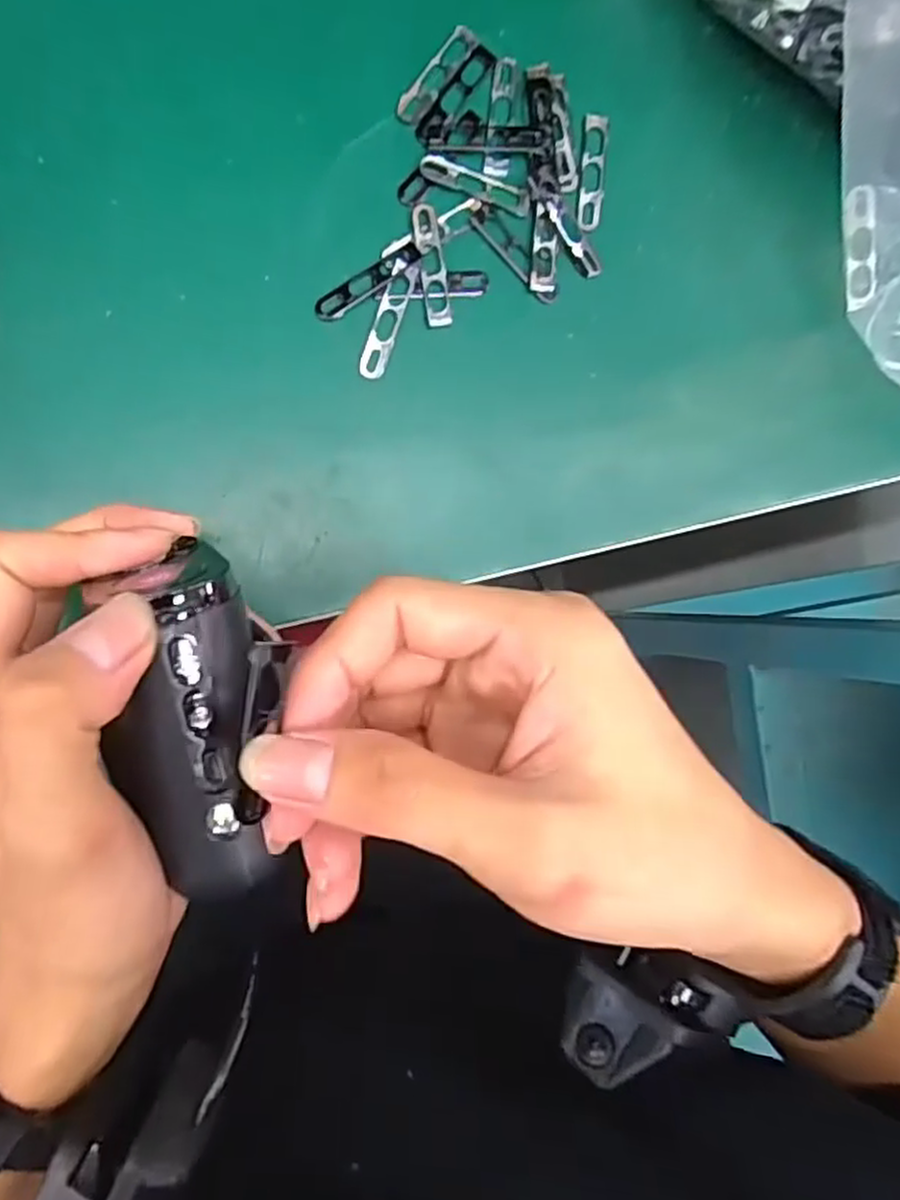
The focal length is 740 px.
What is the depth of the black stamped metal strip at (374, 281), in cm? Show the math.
Endpoints: (322, 321), (421, 253)
Physical size: about 4.3 cm
Size in pixels = sqrt((421 - 322)^2 + (321 - 253)^2) = 120 px
Distance from the camera = focal length * physical size / size in pixels = 740 * 4.3 / 120 = 26.5 cm
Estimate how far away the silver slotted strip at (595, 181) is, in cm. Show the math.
Endpoints: (597, 115), (588, 235)
Physical size: about 4.6 cm
Size in pixels = sqrt((597 - 588)^2 + (235 - 115)^2) = 120 px
Distance from the camera = focal length * physical size / size in pixels = 740 * 4.6 / 120 = 28.4 cm
